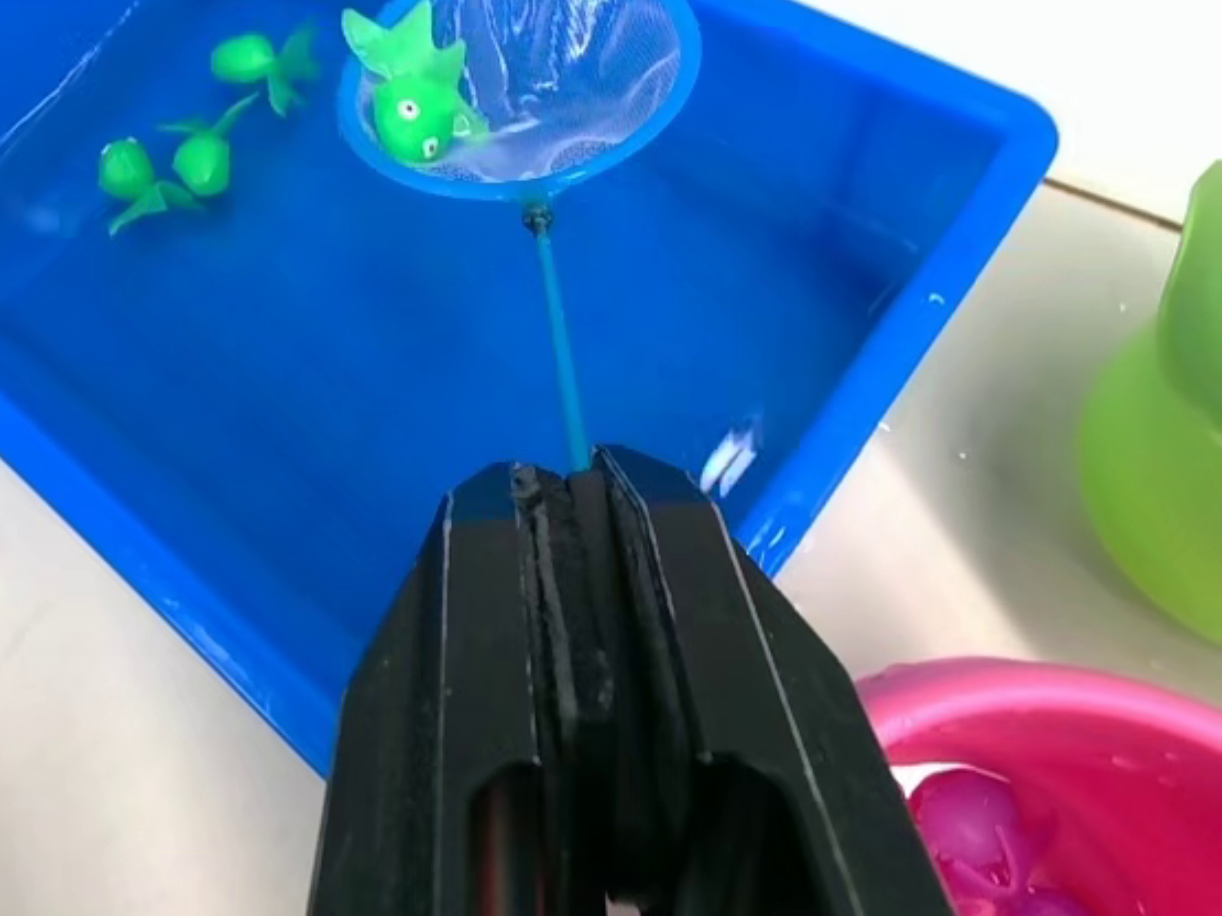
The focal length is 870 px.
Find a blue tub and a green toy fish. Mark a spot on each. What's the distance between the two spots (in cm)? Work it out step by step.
Blue tub: pixel (245, 390), depth ≈ 24.3 cm
Green toy fish: pixel (421, 111), depth ≈ 18.9 cm
Gap in the image plane ≈ 8.2 cm
Depth gap = 24.3 − 18.9 = 5.4 cm
Total distance = √(gap in the image plane² + depth gap²) = √(8.2² + 5.4²) = 9.8 cm
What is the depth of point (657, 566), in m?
0.067
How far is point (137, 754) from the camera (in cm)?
22.3
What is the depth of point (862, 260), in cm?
22.1
